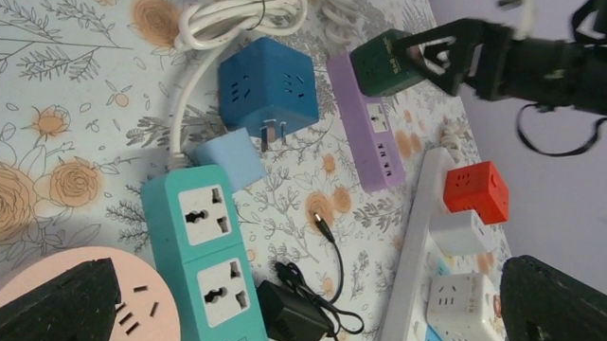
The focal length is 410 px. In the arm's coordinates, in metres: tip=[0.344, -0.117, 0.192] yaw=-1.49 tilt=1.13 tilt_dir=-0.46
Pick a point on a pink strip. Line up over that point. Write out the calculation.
Pink strip: pixel (160, 337)
Where the gripper would land: (45, 308)
Error right in the picture ≈ 0.052 m
Error up in the picture ≈ -0.013 m
Picture right, in the arm's axes = (cos(yaw), sin(yaw)) = (cos(-1.49), sin(-1.49)) = (0.081, -0.997)
Picture up, in the arm's axes = (-sin(yaw), cos(yaw)) = (0.997, 0.081)
Move = error right * picture right + error up * picture up = 0.052 * (0.081, -0.997) + (-0.013) * (0.997, 0.081) = (-0.009, -0.053) m
Goal = tip + move = (0.344, -0.117) + (-0.009, -0.053) = (0.335, -0.170) m
Distance to move = sqrt((-0.009)^2 + (-0.053)^2) = 0.054 m
Already lined up (within 0.02 m)? 0.054 >= 0.02, so no
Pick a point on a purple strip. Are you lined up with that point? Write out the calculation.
Purple strip: pixel (368, 134)
Where the gripper would land: (45, 308)
Error right in the picture ≈ 0.269 m
Error up in the picture ≈ 0.182 m
Picture right, in the arm's axes = (cos(yaw), sin(yaw)) = (cos(-1.49), sin(-1.49)) = (0.081, -0.997)
Picture up, in the arm's axes = (-sin(yaw), cos(yaw)) = (0.997, 0.081)
Move = error right * picture right + error up * picture up = 0.269 * (0.081, -0.997) + 0.182 * (0.997, 0.081) = (0.203, -0.253) m
Goal = tip + move = (0.344, -0.117) + (0.203, -0.253) = (0.547, -0.370) m
Distance to move = sqrt(0.203^2 + (-0.253)^2) = 0.324 m
Lined up (within 0.02 m)? 0.324 >= 0.02, so no
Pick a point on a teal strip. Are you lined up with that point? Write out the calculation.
Teal strip: pixel (212, 252)
Where the gripper would land: (45, 308)
Error right in the picture ≈ 0.080 m
Error up in the picture ≈ 0.035 m
Picture right, in the arm's axes = (cos(yaw), sin(yaw)) = (cos(-1.49), sin(-1.49)) = (0.081, -0.997)
Picture up, in the arm's axes = (-sin(yaw), cos(yaw)) = (0.997, 0.081)
Move = error right * picture right + error up * picture up = 0.080 * (0.081, -0.997) + 0.035 * (0.997, 0.081) = (0.041, -0.077) m
Goal = tip + move = (0.344, -0.117) + (0.041, -0.077) = (0.385, -0.194) m
Distance to move = sqrt(0.041^2 + (-0.077)^2) = 0.087 m
Lined up (within 0.02 m)? 0.087 >= 0.02, so no
